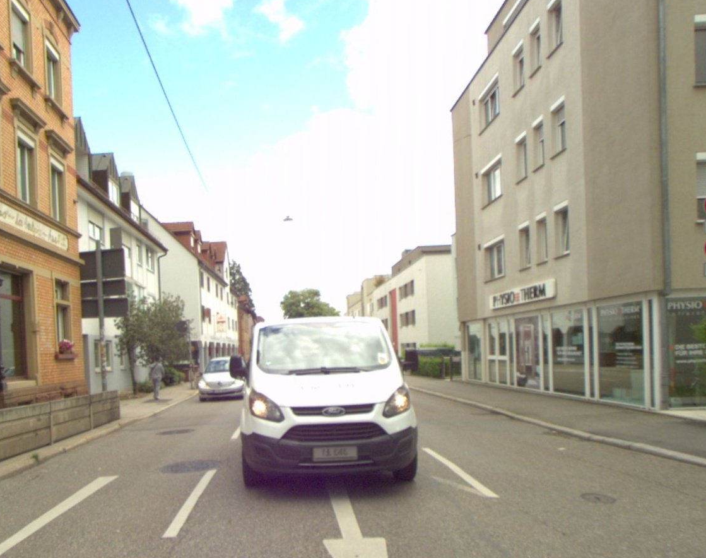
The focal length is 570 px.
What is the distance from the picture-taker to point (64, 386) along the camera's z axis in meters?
14.4

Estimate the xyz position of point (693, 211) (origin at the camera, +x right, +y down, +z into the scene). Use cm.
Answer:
(665, -122, 1298)

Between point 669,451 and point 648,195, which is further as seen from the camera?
point 648,195

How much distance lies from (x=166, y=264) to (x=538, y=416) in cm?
3622

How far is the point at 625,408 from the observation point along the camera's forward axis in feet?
45.5

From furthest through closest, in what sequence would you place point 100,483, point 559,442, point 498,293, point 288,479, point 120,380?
1. point 120,380
2. point 498,293
3. point 559,442
4. point 100,483
5. point 288,479

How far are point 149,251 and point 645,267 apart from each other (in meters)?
28.5

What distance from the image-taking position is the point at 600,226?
14.9 meters

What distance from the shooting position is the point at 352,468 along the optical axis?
546 centimetres

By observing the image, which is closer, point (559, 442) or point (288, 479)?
point (288, 479)

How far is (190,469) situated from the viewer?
795 centimetres

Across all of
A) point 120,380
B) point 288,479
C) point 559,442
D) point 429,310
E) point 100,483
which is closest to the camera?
point 288,479

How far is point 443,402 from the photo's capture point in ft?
59.9

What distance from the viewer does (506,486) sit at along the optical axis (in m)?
6.84

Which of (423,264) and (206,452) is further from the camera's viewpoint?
(423,264)

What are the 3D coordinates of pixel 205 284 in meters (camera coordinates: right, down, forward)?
(-12.50, 0.52, 46.57)

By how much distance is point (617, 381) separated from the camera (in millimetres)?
14766

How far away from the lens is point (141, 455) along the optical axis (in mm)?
9417

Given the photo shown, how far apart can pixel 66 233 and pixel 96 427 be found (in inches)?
243

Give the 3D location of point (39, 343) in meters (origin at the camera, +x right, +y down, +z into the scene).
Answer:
(-7.75, 1.55, 13.06)

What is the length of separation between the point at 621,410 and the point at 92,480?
1095 centimetres

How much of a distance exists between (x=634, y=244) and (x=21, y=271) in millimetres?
13560

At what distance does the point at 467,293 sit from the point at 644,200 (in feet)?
39.2
